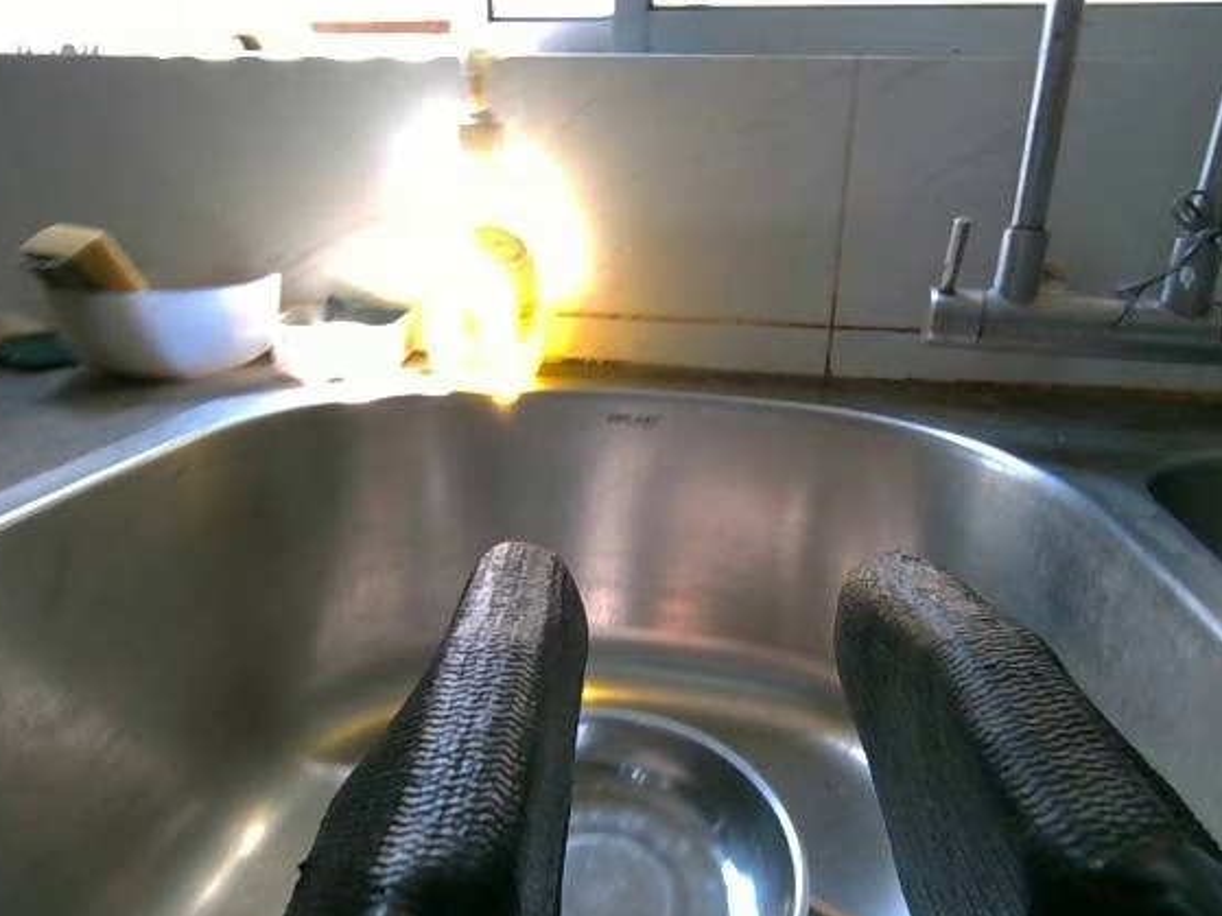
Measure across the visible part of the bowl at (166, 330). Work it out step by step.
Actual size: about 5.3 cm
Endpoints: (164, 290), (170, 377)
Size in pixels = sqrt((170 - 164)^2 + (377 - 290)^2) = 87 px
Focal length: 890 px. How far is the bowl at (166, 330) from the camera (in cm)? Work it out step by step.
Distance = focal length * actual size / size in pixels = 890 * 5.3 / 87 = 54.2 cm
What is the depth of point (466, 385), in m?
0.550
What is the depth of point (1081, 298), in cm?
43.8
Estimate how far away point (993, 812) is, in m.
0.063
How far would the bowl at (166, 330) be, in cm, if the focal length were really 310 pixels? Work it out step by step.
Distance = focal length * actual size / size in pixels = 310 * 5.3 / 87 = 18.9 cm
